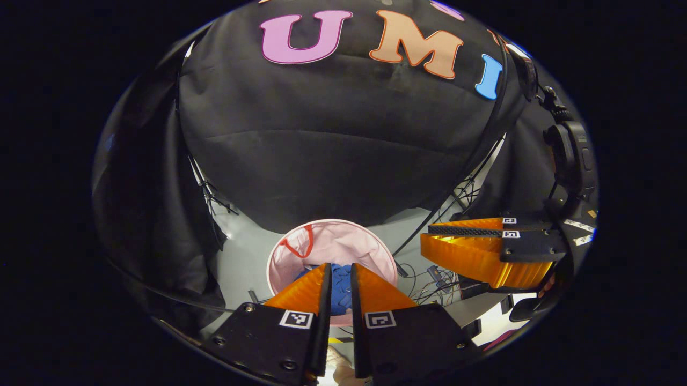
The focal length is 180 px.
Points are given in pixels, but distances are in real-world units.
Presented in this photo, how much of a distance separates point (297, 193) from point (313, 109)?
0.430m

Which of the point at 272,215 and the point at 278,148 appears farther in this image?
the point at 272,215

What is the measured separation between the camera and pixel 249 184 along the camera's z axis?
69.3 cm

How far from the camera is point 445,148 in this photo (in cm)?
54.1

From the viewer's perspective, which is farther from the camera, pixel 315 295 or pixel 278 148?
pixel 278 148

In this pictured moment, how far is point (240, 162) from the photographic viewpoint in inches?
23.30

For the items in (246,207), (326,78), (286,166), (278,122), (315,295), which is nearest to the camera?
(315,295)

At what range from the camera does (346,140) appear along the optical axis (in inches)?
22.01

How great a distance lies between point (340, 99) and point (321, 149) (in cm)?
21.2

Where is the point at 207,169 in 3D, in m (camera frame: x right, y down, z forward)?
(-0.604, -0.134, 0.583)

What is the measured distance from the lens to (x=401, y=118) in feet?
1.654

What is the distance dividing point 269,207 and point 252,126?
0.486 m

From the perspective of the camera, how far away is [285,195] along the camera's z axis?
2.516ft

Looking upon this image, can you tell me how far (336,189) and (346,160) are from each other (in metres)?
0.171

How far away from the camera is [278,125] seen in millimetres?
508

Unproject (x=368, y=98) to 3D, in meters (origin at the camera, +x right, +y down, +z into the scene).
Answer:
(0.081, -0.343, 0.449)

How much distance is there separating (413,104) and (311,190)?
0.569 metres

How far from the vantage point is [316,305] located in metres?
0.096

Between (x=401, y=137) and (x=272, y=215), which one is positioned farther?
(x=272, y=215)

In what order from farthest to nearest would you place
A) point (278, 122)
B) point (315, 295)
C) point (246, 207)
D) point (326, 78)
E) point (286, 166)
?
1. point (246, 207)
2. point (286, 166)
3. point (278, 122)
4. point (326, 78)
5. point (315, 295)

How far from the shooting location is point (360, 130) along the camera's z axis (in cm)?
53.5

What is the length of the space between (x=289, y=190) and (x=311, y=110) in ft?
1.344

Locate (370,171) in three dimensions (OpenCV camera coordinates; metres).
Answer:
(0.110, -0.106, 0.664)
